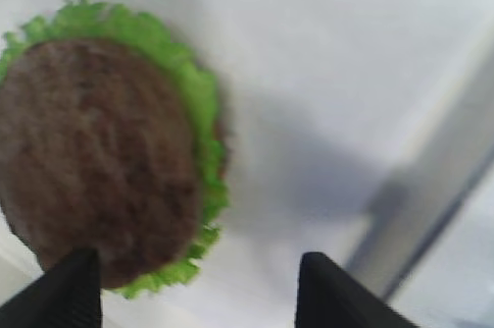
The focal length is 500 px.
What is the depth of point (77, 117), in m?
0.154
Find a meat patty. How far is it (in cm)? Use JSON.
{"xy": [88, 139], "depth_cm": 15.3}
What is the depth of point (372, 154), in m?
0.168
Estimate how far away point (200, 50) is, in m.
0.181
